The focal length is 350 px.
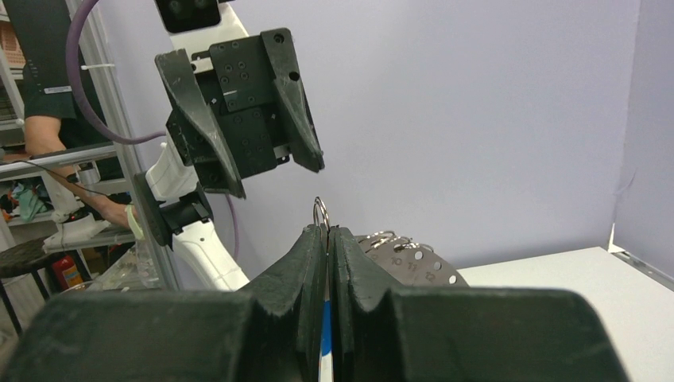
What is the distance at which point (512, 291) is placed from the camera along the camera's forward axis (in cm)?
3.4

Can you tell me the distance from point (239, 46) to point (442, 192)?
60.6cm

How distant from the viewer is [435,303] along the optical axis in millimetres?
34

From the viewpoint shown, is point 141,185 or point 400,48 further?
point 400,48

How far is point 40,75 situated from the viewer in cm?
71.5

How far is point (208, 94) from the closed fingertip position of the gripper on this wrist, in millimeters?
158

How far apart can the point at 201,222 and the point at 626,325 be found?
75.0 cm

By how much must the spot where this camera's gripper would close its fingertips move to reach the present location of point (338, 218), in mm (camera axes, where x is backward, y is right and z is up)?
(-617, 13, -44)

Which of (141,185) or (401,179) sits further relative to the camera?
(401,179)

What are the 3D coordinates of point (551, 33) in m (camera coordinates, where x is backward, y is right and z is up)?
(-0.661, 0.420, 0.303)

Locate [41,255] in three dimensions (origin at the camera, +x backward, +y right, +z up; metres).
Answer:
(-1.547, -1.329, -0.293)

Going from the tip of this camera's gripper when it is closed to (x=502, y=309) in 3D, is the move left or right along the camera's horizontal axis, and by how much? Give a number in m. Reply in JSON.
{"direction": "right", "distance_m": 0.019}

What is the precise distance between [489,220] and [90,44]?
87.8 cm

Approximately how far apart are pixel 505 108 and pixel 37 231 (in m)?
2.977

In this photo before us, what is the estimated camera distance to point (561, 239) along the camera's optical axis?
82.4 cm

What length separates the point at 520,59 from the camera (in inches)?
26.55

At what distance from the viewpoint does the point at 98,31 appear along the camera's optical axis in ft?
1.995

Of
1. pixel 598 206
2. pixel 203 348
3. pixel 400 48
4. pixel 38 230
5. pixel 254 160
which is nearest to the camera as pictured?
pixel 203 348

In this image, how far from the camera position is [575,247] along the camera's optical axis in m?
0.834

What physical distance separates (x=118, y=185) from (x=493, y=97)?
34.02 inches

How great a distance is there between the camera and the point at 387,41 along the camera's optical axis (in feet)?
2.128

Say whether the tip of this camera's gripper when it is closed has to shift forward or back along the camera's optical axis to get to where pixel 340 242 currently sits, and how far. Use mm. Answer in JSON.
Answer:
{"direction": "back", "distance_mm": 30}

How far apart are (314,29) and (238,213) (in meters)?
0.402

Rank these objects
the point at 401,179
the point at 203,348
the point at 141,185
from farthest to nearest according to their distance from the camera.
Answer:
the point at 401,179
the point at 141,185
the point at 203,348

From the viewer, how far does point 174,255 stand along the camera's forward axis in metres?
0.772

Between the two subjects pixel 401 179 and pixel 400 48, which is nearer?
pixel 400 48

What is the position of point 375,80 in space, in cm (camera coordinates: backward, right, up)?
(-67.1, 8.0, 21.3)
